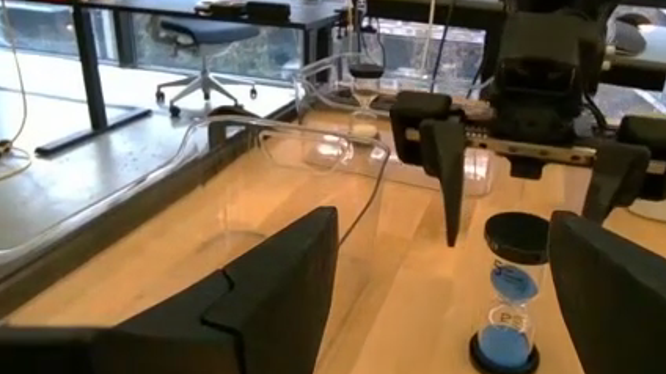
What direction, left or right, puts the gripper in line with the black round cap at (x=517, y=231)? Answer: Right
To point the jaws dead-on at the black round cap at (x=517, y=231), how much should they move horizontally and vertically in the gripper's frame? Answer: 6.4 cm to the right, 10.1 cm down
